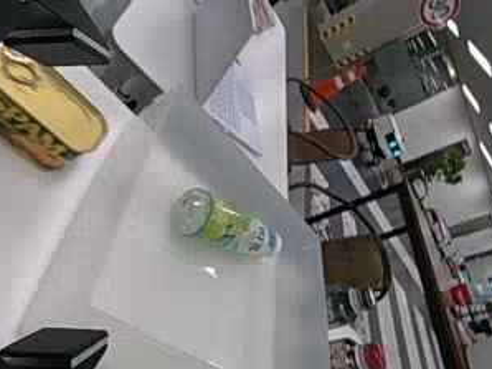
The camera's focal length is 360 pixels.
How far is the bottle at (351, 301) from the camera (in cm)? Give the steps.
Real size ≈ 5.0 cm
Edge pixels: (351, 288), (351, 321)
Size in pixels = 321 - 288 = 33 px
Distance from the camera = focal length · real size / size in pixels = 360 · 5.0 / 33 = 54.5 cm
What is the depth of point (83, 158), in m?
0.352
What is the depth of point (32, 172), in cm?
30.2
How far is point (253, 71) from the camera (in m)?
1.154
